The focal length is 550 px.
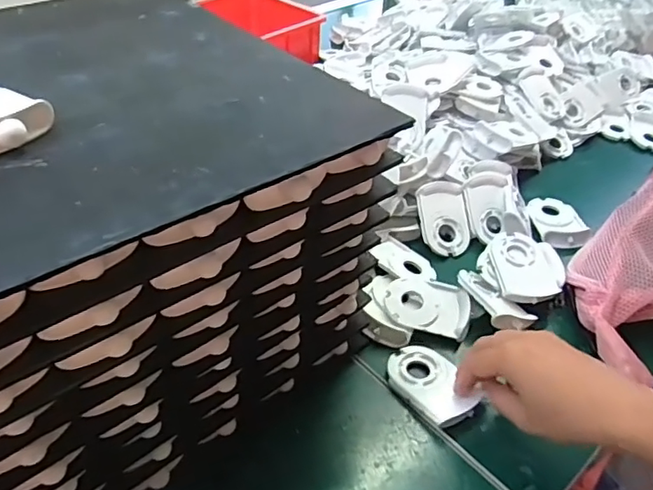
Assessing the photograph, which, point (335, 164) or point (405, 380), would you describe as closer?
point (335, 164)

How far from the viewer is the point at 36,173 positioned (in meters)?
0.291

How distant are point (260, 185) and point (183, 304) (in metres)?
0.090

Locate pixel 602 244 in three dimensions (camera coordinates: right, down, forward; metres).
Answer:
(0.275, 0.000, 0.544)

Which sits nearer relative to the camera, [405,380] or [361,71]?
[405,380]

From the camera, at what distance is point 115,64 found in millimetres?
399

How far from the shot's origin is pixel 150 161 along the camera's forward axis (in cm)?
30.2

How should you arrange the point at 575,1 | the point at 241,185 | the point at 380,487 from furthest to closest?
the point at 575,1 > the point at 380,487 > the point at 241,185

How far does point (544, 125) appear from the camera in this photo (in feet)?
2.536

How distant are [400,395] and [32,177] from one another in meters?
0.332

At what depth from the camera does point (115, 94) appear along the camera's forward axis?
0.362 metres

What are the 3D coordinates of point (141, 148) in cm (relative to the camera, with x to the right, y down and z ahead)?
(-10.6, -5.5, 31.2)

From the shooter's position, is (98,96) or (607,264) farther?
(607,264)

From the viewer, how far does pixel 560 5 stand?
1058 mm

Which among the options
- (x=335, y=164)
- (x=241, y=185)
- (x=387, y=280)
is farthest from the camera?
(x=387, y=280)

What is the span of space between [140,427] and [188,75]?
24.4 cm

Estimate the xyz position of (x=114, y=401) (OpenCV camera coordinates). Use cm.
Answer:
(-12.8, 9.5, 33.0)

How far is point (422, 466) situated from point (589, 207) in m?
0.424

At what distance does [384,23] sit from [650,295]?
71.4 cm

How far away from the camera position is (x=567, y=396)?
14.42 inches

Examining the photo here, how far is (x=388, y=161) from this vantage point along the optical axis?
1.223 feet

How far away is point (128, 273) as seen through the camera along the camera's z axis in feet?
0.919

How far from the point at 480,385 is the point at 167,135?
31.4 cm
